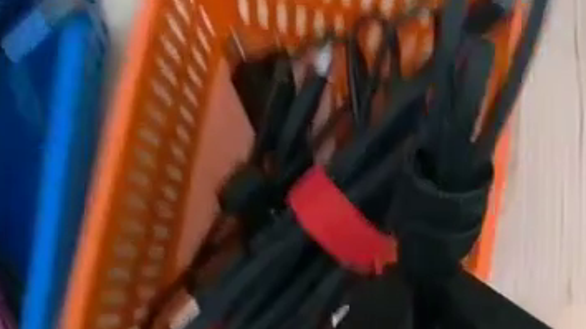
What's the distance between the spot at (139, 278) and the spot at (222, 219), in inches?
~1.3 inches

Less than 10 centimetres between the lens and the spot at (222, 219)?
No

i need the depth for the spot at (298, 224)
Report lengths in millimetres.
~152 millimetres

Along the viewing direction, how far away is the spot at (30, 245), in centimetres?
~19.5 centimetres

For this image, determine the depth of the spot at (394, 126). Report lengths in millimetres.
~151 millimetres

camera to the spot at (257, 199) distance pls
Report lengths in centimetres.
~18.0 centimetres

